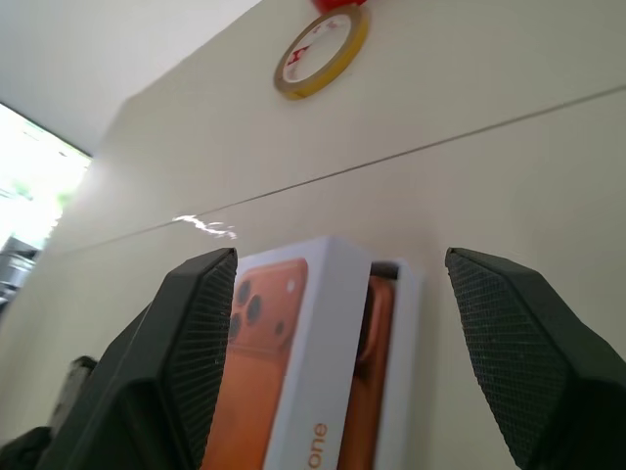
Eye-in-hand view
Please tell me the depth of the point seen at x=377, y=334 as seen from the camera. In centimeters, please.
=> 17.0 centimeters
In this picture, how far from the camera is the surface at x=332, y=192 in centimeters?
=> 27.1 centimeters
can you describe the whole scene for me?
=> the view is tilted, looking over a pale surface with two black gripper fingers in the foreground. a white box with an orange phone printed on it is near the left finger, with an orange item tucked right beside it. farther back there's a roll of yellow tape next to something red, and bright light comes in from the left.
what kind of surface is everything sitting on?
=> a smooth, pale surface with a seam
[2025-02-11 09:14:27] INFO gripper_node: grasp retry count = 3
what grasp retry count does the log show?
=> the log shows a grasp retry count of 3.
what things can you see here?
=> there's a white phone box with an orange phone pictured on it, an orange phone-like item beside it, a roll of yellow tape, part of something red, and black gripper fingers.
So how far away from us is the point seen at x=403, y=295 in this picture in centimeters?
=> 17.6 centimeters
